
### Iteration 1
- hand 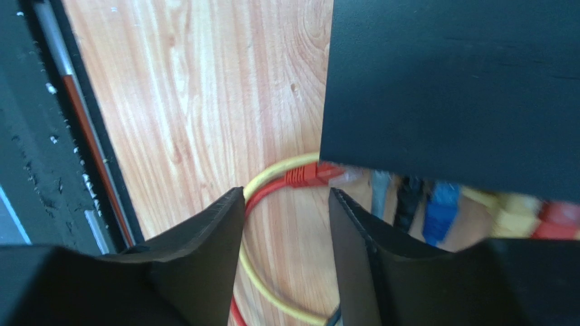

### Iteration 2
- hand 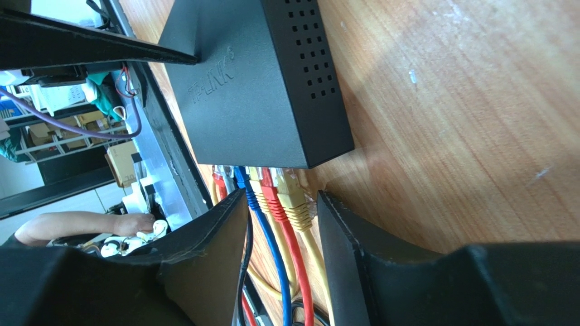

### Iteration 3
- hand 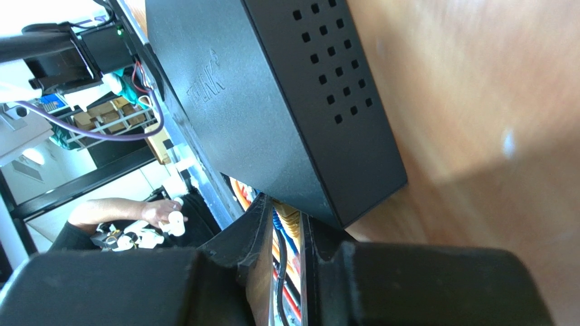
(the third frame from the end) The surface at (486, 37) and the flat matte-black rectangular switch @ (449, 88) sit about 1.9 cm from each other.
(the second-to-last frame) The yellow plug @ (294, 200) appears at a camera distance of 14.8 cm.
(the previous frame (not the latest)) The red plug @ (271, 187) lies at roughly 16.1 cm from the camera.
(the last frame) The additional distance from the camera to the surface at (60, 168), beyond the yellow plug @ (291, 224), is 394.1 cm.
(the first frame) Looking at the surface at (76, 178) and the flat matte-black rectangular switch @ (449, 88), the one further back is the surface at (76, 178).
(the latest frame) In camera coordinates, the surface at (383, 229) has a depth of 10.6 cm.
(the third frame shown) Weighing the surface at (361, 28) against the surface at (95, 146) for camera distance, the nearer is the surface at (361, 28).
